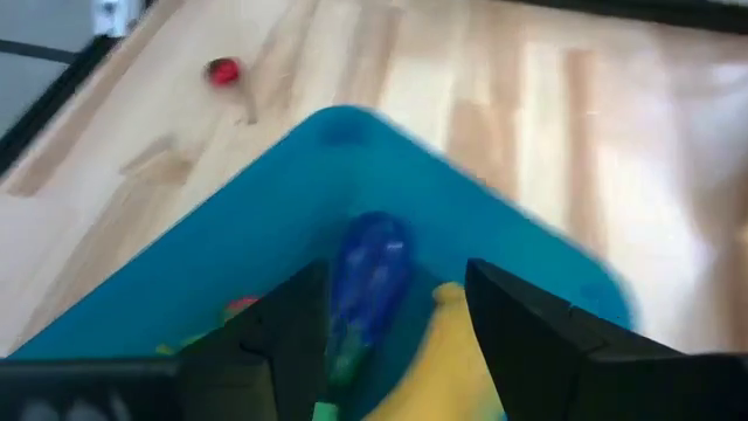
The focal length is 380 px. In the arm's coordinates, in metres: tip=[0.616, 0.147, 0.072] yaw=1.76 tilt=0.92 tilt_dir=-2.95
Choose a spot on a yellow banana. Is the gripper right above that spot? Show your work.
Yellow banana: at (450, 350)
Spot straight below the gripper: (397, 330)
Error right in the image ≈ 0.018 m
Error up in the image ≈ -0.013 m
Image right, in the arm's axes = (cos(yaw), sin(yaw)) = (cos(1.76), sin(1.76)) = (-0.188, 0.982)
Image up, in the arm's axes = (-sin(yaw), cos(yaw)) = (-0.982, -0.188)
Move = error right * image right + error up * image up = 0.018 * (-0.188, 0.982) + (-0.013) * (-0.982, -0.188) = (0.009, 0.020) m
Target = tip + move = (0.616, 0.147) + (0.009, 0.020) = (0.625, 0.167) m
Distance to move = sqrt(0.009^2 + 0.020^2) = 0.022 m
Lined up (within 0.02 m)? 0.022 >= 0.02, so no
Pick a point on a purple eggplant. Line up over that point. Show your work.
Purple eggplant: at (368, 275)
Spot straight below the gripper: (397, 330)
Error right in the image ≈ -0.012 m
Error up in the image ≈ 0.013 m
Image right, in the arm's axes = (cos(yaw), sin(yaw)) = (cos(1.76), sin(1.76)) = (-0.188, 0.982)
Image up, in the arm's axes = (-sin(yaw), cos(yaw)) = (-0.982, -0.188)
Move = error right * image right + error up * image up = -0.012 * (-0.188, 0.982) + 0.013 * (-0.982, -0.188) = (-0.011, -0.014) m
Target = tip + move = (0.616, 0.147) + (-0.011, -0.014) = (0.605, 0.133) m
Distance to move = sqrt((-0.011)^2 + (-0.014)^2) = 0.018 m
Lined up to begin with (within 0.02 m)? 0.018 < 0.02, so yes
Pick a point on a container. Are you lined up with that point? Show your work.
Container: at (469, 222)
Spot straight below the gripper: (397, 330)
Error right in the image ≈ 0.025 m
Error up in the image ≈ 0.028 m
Image right, in the arm's axes = (cos(yaw), sin(yaw)) = (cos(1.76), sin(1.76)) = (-0.188, 0.982)
Image up, in the arm's axes = (-sin(yaw), cos(yaw)) = (-0.982, -0.188)
Move = error right * image right + error up * image up = 0.025 * (-0.188, 0.982) + 0.028 * (-0.982, -0.188) = (-0.032, 0.019) m
Target = tip + move = (0.616, 0.147) + (-0.032, 0.019) = (0.584, 0.166) m
Distance to move = sqrt((-0.032)^2 + 0.019^2) = 0.037 m
Lined up (within 0.02 m)? 0.037 >= 0.02, so no
